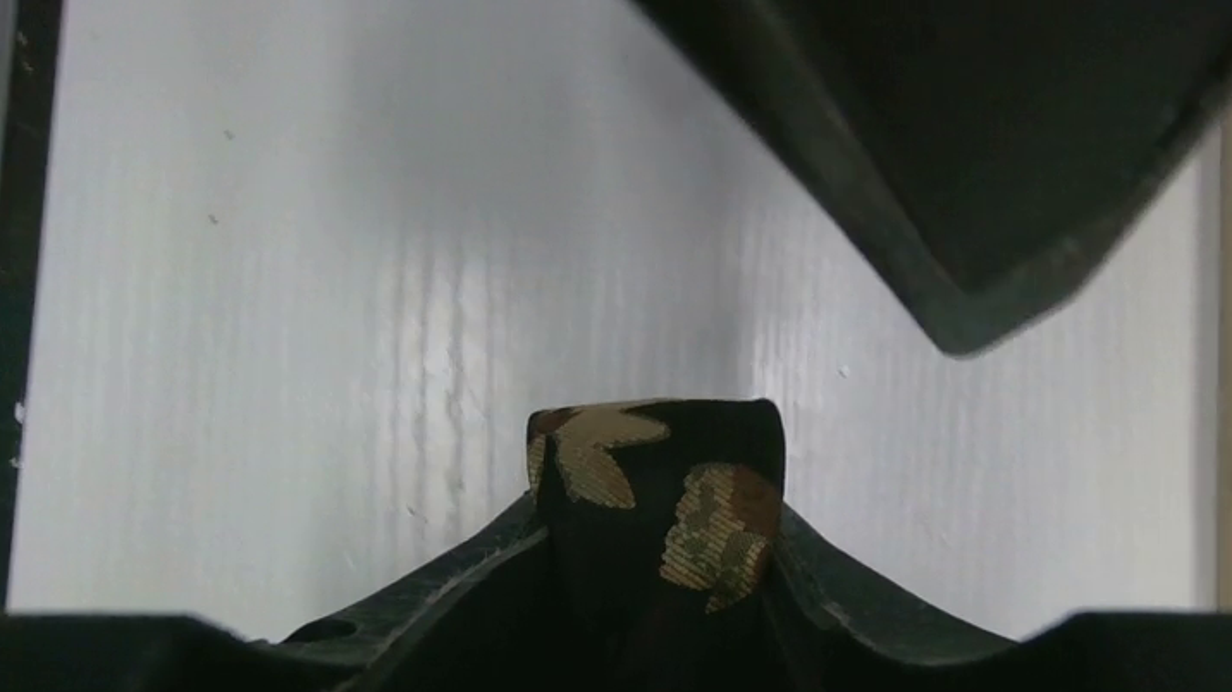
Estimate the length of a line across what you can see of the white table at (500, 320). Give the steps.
Physical size ~ 24.8 cm
Edges: (36, 320), (1215, 320)
Apparent size = 1215 - 36 = 1179 px
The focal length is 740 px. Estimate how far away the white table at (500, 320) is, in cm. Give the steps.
Depth = focal length * physical size / apparent size = 740 * 24.8 / 1179 = 15.6 cm
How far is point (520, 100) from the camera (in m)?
0.157
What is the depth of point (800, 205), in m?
0.157
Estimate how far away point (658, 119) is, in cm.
15.7
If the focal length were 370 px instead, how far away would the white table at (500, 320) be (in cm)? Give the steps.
Depth = focal length * physical size / apparent size = 370 * 24.8 / 1179 = 7.8 cm
